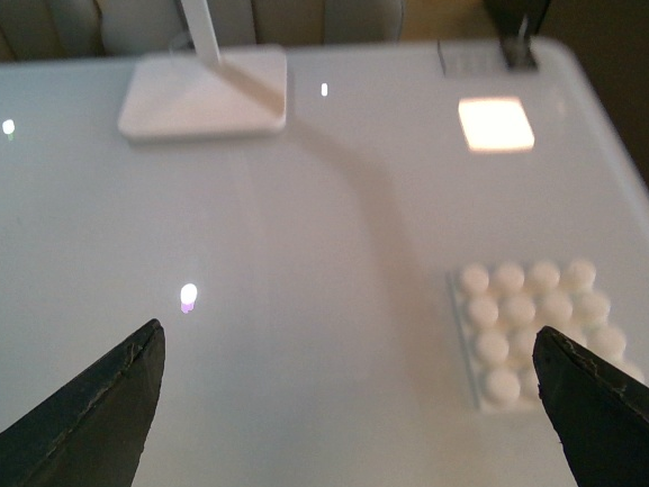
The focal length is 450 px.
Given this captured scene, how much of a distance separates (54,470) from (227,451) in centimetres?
34.8

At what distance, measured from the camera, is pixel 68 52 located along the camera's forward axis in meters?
0.819

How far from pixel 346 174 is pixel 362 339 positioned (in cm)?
22.7

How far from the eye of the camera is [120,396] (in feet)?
0.257

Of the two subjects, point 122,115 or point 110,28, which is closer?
point 122,115

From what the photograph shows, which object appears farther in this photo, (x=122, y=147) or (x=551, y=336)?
(x=122, y=147)

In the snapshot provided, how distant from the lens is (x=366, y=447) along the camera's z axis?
1.236ft

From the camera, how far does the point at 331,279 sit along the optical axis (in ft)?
1.578

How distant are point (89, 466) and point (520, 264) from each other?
0.475 meters

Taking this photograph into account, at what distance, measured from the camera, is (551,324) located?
396 millimetres

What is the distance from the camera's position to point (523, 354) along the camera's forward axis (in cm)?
39.1

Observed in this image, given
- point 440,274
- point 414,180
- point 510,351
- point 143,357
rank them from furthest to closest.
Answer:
point 414,180 → point 440,274 → point 510,351 → point 143,357

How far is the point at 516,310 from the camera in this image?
41.5cm

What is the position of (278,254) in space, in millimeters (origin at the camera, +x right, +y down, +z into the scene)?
(-52, 13, 503)

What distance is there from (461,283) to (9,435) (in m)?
0.438

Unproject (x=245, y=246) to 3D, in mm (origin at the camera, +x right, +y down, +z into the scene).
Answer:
(-90, 4, 511)

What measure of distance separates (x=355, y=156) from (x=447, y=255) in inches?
7.36

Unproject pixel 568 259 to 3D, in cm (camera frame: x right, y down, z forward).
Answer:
(26.0, 1.7, 48.1)

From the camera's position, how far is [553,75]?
2.241 feet

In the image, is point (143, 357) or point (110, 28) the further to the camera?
point (110, 28)

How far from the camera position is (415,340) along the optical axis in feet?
1.415

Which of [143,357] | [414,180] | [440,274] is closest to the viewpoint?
[143,357]

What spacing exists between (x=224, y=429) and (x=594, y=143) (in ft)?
1.874
